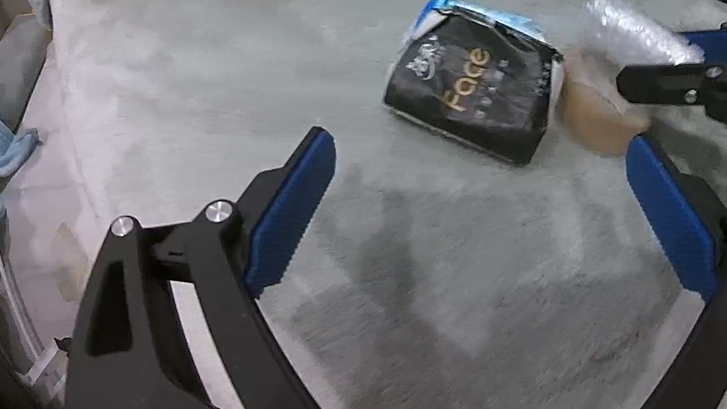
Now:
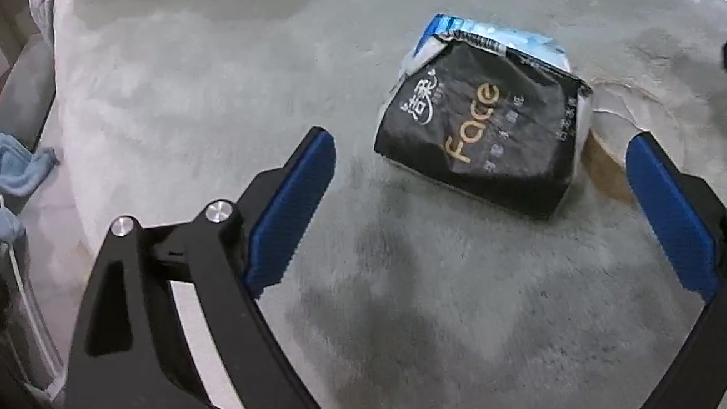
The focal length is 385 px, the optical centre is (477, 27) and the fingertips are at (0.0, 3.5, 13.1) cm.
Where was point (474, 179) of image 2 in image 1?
[467, 126]
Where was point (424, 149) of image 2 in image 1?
[426, 100]
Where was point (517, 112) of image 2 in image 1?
[503, 71]
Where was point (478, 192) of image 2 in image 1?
[469, 138]
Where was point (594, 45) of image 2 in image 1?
[571, 31]
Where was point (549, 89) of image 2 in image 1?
[529, 54]
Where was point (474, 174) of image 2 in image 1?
[467, 122]
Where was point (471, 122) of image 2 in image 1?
[465, 78]
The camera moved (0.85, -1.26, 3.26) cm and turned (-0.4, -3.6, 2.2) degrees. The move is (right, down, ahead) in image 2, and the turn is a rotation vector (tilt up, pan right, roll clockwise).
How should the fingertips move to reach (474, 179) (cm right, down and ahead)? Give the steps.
Same point in image 1: (467, 126)
Lens distortion: too large to triangulate
Depth ≈ 12.9 cm
Right of the camera ≈ -0.1 cm
Down from the camera ≈ 5.4 cm
Offset = (right, down, depth) − fingertips = (-0.1, 5.4, 12.9) − (0.0, 3.5, 13.1) = (-0.1, 1.9, -0.2) cm
Between the fingers? no
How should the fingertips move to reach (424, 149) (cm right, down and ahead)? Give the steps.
Same point in image 1: (426, 100)
Lens distortion: small
With the camera's turn undone = (426, 100) rotated by (0.4, 3.6, -2.2) degrees = (453, 98)
Shift in y = 98 − 149 = -51 px
Pixels from centre = 98 − 27 = 71 px
Depth = (focal length × move down − pixels from centre × move ahead) / shift = (385 × (-1.26) − 71 × 3.26) / (-51) = (-485.1 − 231.46) / (-51) = -716.56 / (-51) = 14.1 cm
Right of the camera ≈ -2.0 cm
Down from the camera ≈ 4.7 cm
Offset = (right, down, depth) − fingertips = (-2.0, 4.7, 14.1) − (0.0, 3.5, 13.1) = (-2.0, 1.2, 1.0) cm
Between the fingers? maybe
